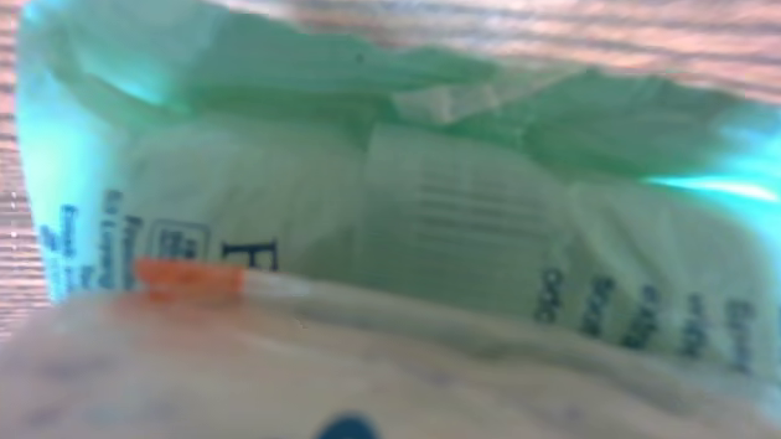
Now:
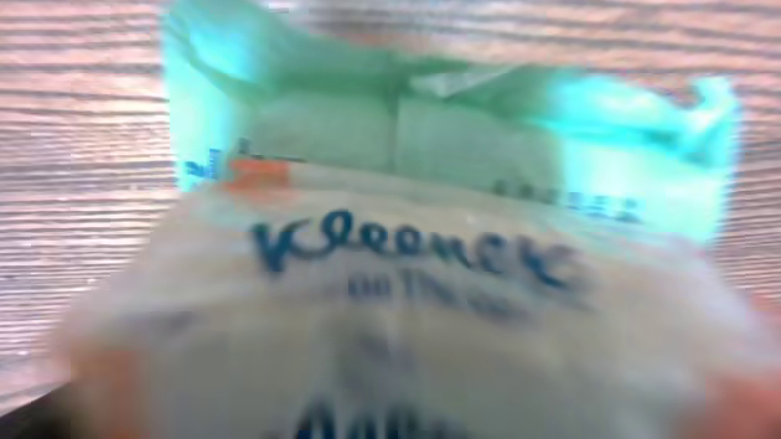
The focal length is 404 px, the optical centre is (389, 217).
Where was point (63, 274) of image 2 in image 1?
[10, 317]
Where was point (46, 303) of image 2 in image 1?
out of view
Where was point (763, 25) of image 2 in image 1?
out of view
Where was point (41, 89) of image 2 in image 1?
out of view
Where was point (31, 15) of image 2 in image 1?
out of view
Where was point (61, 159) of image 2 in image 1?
[12, 189]
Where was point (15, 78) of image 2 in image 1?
out of view
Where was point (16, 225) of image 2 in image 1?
out of view
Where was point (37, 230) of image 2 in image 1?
out of view
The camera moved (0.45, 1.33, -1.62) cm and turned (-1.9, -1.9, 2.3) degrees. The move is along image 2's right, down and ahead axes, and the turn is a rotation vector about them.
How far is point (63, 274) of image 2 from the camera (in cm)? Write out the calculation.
In image 1: (10, 317)
Lens distortion: small
Without the rotation = (10, 317) rotated by (1.9, 1.9, -2.3) degrees = (41, 314)
Shift in y = 314 - 274 = 40 px
Pixels from centre = 314 - 217 = 97 px
Depth = (focal length × move down - pixels from centre × move ahead) / shift = (404 × 1.33 - 97 × (-1.62)) / 40 = (537.32 - (-157.14)) / 40 = 694.46 / 40 = 17.4 cm
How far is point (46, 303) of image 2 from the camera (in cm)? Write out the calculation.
In image 1: out of view, so can't triangulate
Depth by eye ≈ 17.6 cm
